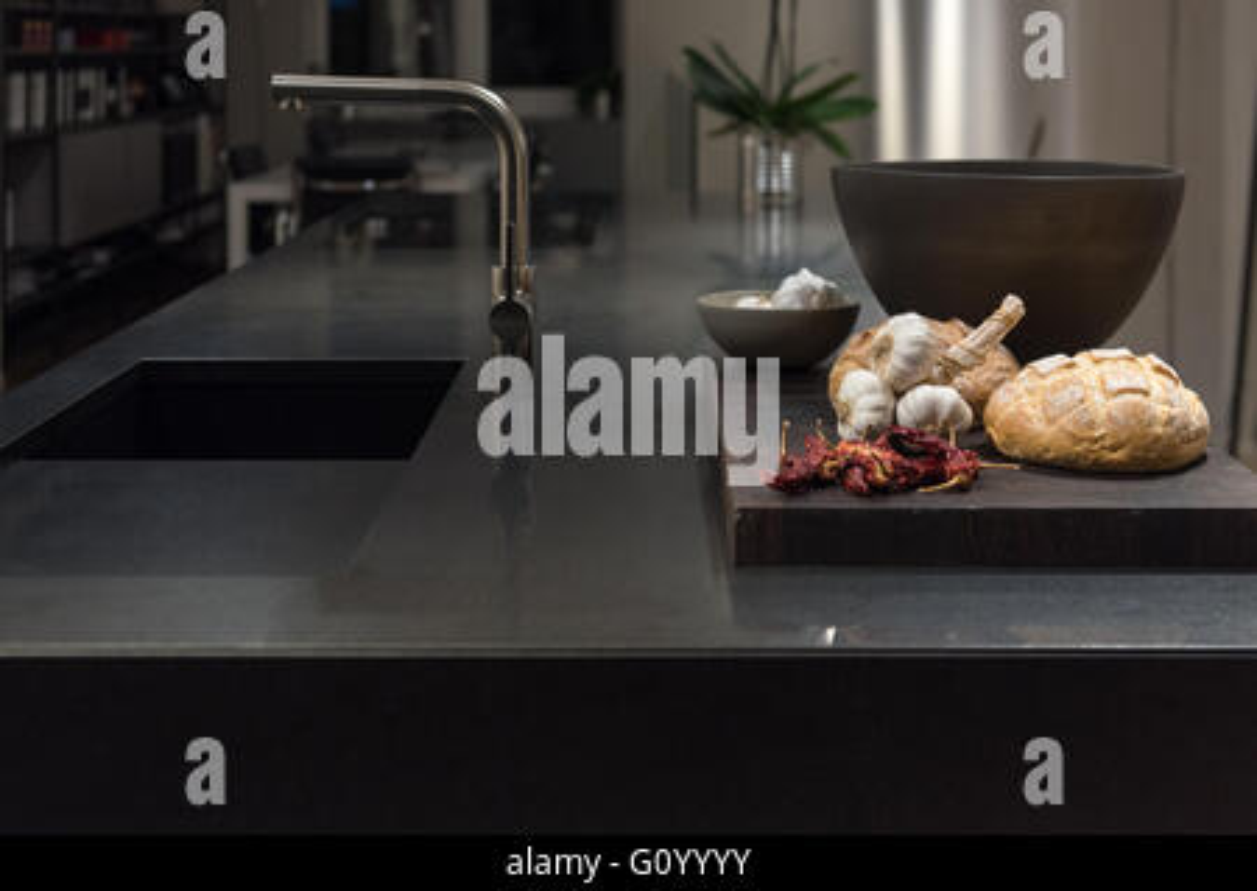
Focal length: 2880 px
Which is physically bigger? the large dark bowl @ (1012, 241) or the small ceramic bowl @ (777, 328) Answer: Larger one: the large dark bowl.
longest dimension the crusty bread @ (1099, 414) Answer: About 18 centimetres, I think.
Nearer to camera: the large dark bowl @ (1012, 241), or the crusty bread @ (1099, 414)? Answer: I'd say the crusty bread.
